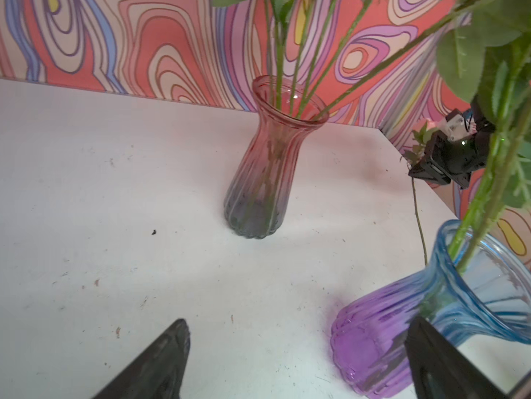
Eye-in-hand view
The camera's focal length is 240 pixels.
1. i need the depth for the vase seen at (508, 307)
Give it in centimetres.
21.1
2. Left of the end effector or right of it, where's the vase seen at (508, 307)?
right
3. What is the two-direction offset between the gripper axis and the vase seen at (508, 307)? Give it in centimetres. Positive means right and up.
(18.6, -8.9)
